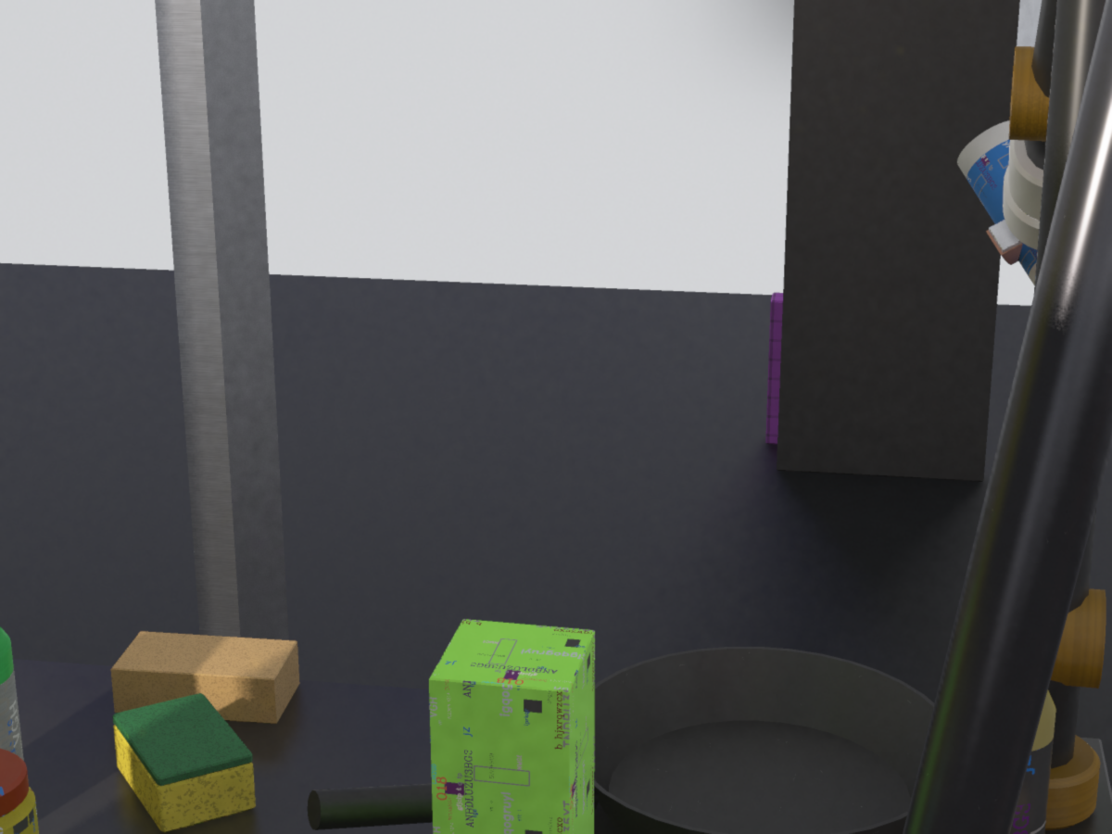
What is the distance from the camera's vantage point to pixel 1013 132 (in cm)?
125.1

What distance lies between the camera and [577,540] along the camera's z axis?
3.933 metres

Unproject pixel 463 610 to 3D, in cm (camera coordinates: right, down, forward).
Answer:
(-17.1, 35.8, 362.9)

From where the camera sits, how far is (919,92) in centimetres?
397.0

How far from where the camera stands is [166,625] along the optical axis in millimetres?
3570

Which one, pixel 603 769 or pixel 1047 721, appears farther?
pixel 603 769

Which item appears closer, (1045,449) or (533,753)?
(1045,449)

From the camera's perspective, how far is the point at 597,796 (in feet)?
3.760

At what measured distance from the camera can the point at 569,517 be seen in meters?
4.047

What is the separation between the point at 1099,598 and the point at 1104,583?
269.0cm

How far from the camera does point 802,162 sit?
4.055 metres

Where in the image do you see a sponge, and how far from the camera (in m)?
(183, 762), 1.181 m

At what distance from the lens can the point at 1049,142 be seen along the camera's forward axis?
1.090 metres

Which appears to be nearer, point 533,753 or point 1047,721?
point 533,753

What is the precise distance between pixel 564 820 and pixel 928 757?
0.187 m

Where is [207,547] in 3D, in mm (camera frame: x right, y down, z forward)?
(-422, 157, 2371)

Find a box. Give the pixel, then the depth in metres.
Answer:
(210, 672), 1.302 metres

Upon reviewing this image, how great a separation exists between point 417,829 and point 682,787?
168mm

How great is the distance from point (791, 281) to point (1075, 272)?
338.5cm
